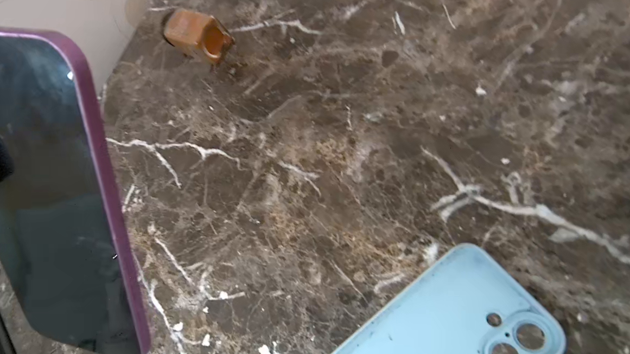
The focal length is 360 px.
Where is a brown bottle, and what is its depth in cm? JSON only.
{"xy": [193, 32], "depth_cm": 44.3}
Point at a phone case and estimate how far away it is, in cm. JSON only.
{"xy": [428, 351], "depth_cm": 23.2}
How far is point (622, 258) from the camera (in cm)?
20.1
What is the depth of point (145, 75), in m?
0.559
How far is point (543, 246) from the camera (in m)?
0.221
